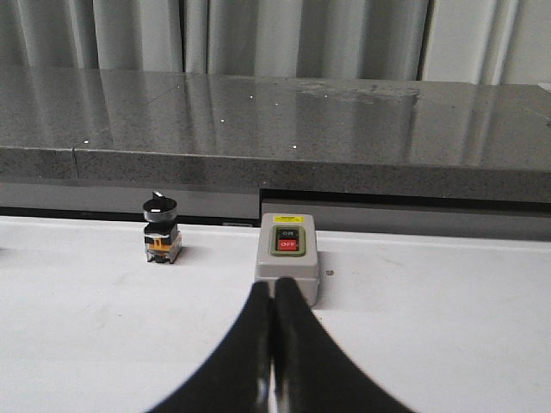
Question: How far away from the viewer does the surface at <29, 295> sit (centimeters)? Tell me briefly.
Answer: Close to 41.0 cm.

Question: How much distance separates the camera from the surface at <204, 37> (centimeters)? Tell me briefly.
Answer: Somewhere near 102.2 cm.

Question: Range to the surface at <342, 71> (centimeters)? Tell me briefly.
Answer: 108.0 cm, roughly.

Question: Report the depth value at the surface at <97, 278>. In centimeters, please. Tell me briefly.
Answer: Maybe 43.7 cm.

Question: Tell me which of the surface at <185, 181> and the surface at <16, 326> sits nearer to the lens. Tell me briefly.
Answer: The surface at <16, 326> is nearer.

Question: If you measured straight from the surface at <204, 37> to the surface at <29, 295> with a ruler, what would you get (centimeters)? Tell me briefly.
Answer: It's about 77.8 cm.

